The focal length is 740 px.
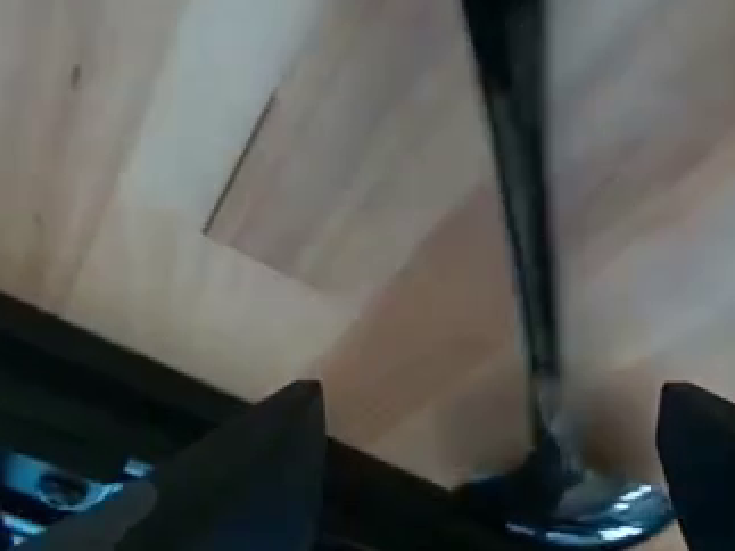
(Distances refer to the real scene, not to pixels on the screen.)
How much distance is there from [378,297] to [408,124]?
38 mm

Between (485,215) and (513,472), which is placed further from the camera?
(513,472)

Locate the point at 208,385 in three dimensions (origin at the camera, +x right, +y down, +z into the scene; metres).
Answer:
(-0.034, 0.024, 0.162)

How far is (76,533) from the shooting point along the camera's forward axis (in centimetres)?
6.4

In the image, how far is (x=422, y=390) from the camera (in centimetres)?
15.1

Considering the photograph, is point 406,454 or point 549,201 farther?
point 406,454

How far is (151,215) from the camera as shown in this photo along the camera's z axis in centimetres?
13.2

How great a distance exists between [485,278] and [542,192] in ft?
0.073

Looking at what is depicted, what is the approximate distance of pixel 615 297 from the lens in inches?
4.78

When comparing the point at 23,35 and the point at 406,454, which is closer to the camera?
the point at 23,35

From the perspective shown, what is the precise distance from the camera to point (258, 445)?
8.2 cm

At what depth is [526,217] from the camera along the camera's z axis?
0.371ft

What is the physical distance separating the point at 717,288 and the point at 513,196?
3.7 centimetres

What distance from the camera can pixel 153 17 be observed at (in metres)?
0.104

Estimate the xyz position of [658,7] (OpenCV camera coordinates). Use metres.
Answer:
(0.035, -0.032, 0.087)

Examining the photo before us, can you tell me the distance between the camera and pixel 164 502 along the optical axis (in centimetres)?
6.9

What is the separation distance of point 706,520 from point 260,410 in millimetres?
57

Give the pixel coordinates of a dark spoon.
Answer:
(515, 224)
